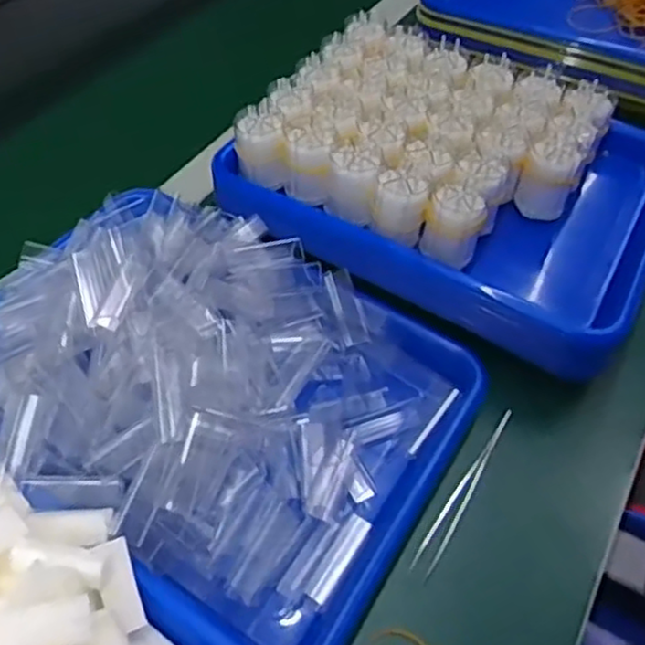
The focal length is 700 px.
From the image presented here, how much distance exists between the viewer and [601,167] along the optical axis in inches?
24.20

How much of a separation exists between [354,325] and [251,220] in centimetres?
11.8

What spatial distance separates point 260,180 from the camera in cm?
55.1

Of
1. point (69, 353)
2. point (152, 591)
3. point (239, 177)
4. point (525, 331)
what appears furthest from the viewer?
point (239, 177)

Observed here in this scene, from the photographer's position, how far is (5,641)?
32.5 centimetres

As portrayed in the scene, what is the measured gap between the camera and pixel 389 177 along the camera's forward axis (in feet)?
1.63

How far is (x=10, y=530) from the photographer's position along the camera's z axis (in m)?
0.36

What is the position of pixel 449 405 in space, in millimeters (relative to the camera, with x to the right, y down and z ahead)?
(86, 55, 480)

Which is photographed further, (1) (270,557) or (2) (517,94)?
(2) (517,94)

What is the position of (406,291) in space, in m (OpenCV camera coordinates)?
(0.062, -0.024, 0.524)

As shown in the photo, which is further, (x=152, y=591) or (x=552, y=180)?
(x=552, y=180)

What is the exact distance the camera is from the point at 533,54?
0.67m

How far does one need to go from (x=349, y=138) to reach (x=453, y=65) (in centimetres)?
15.2

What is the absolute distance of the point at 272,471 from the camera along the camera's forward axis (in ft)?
1.41

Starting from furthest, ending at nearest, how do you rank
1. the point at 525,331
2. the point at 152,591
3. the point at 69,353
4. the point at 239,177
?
the point at 239,177, the point at 525,331, the point at 69,353, the point at 152,591

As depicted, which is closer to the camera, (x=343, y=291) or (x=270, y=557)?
(x=270, y=557)

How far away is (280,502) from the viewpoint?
1.379 ft

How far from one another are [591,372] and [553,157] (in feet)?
0.54

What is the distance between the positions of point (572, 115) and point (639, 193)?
10.4 cm

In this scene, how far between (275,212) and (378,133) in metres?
0.10

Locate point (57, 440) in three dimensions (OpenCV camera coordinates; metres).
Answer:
(-0.159, 0.070, 0.422)

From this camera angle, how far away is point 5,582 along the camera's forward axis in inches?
14.03

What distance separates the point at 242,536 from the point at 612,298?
0.31 metres
